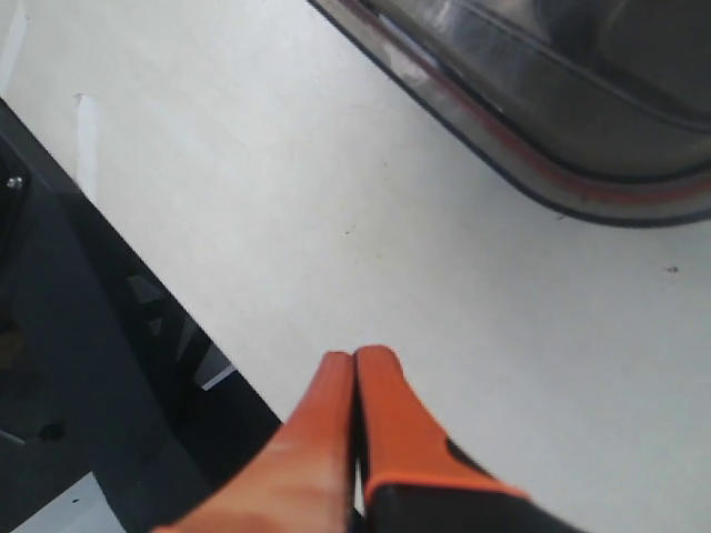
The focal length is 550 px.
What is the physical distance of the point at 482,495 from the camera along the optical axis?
0.066 meters

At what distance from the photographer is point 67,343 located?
42.4 centimetres

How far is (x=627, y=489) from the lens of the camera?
0.645 feet

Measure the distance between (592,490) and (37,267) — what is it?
0.378 meters

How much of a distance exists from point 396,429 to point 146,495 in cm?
45.6

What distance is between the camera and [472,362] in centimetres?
22.5

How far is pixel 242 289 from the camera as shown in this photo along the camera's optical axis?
29.1cm

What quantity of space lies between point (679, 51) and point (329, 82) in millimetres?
141

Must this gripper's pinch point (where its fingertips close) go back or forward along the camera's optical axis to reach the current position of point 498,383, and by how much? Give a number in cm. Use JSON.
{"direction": "forward", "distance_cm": 10.0}

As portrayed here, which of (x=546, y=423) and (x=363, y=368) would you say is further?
(x=546, y=423)

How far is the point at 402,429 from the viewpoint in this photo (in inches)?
3.29

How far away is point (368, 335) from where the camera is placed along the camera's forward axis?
9.89 inches

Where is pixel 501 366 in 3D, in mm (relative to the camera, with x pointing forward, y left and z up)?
(219, -59, -50)

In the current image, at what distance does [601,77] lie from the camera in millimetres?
194

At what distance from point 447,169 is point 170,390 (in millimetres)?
311

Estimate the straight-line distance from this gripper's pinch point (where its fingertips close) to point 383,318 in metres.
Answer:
0.127

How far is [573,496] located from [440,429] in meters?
0.155

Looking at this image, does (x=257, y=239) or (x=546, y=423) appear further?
(x=257, y=239)

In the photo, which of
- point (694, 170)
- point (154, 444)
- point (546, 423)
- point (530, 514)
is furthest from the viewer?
point (154, 444)

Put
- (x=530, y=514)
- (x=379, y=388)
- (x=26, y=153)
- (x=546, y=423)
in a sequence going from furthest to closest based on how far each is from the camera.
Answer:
(x=26, y=153) → (x=546, y=423) → (x=379, y=388) → (x=530, y=514)

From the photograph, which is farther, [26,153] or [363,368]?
[26,153]

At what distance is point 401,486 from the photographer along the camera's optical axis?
0.225ft

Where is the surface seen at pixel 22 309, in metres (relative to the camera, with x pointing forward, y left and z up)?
(0.425, 0.255, -0.051)

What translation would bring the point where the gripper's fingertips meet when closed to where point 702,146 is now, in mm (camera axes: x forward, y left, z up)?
(4, -77, 55)

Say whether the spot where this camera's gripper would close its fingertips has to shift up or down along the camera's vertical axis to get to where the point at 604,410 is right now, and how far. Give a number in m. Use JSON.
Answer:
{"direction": "down", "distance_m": 0.027}

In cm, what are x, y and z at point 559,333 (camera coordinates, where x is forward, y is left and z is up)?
(20.7, -7.7, -3.4)

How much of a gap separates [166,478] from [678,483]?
1.251ft
